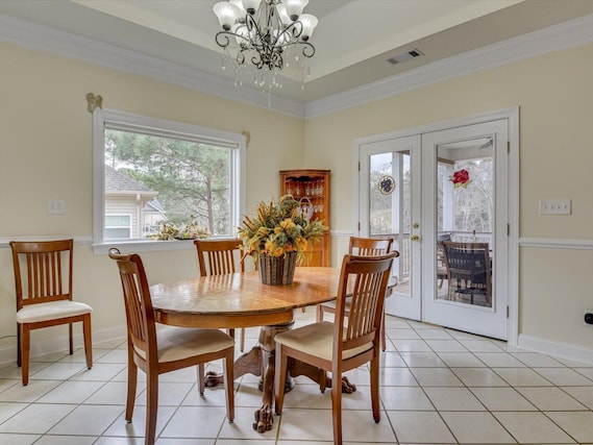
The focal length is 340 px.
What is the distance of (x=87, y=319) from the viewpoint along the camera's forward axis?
259 centimetres

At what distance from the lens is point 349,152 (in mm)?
4321

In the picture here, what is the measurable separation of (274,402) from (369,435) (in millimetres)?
569

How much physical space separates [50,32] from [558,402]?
456 cm

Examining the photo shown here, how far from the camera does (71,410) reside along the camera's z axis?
80.2 inches

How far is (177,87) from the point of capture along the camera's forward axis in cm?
360

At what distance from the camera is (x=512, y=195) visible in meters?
3.00

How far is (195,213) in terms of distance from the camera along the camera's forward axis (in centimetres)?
388

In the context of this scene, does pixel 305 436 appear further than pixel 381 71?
No

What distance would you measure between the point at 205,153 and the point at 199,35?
1.24 m

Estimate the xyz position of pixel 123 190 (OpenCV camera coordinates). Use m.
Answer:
(-1.69, -0.31, 3.35)

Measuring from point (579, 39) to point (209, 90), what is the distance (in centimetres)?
340

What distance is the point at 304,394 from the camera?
2.22 metres

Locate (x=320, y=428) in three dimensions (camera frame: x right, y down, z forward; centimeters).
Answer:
(13, 112, 185)

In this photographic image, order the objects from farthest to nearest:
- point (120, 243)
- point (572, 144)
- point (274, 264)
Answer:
point (120, 243) > point (572, 144) > point (274, 264)

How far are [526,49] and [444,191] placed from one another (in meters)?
1.37

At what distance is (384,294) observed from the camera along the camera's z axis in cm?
192

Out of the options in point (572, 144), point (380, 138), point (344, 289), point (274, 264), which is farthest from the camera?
point (380, 138)

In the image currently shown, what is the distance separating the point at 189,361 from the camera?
5.73 feet

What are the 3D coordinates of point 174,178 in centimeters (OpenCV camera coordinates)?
(-132, -47, 371)

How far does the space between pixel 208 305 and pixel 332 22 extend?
9.17 feet

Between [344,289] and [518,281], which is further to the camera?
[518,281]
